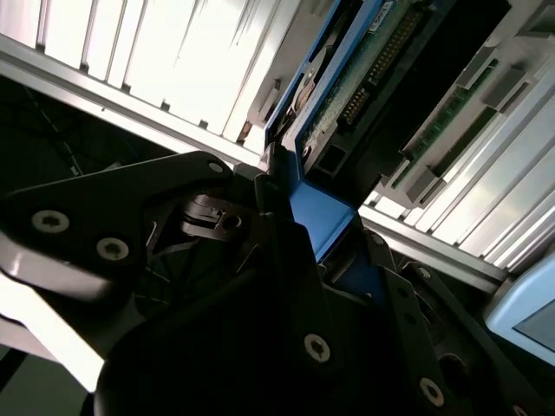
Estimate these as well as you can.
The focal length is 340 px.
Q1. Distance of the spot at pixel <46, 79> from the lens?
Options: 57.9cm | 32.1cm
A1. 32.1cm

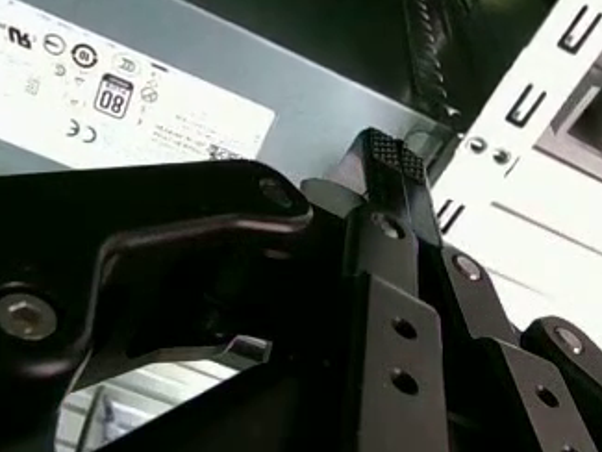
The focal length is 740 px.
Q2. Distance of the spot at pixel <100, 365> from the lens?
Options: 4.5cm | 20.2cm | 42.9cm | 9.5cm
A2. 9.5cm

